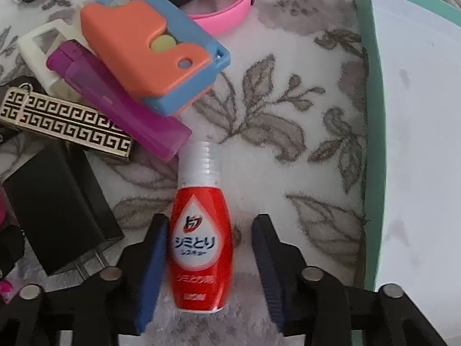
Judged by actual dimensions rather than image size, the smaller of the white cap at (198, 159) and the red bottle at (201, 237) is the white cap.
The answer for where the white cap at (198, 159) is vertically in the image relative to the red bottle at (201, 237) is up.
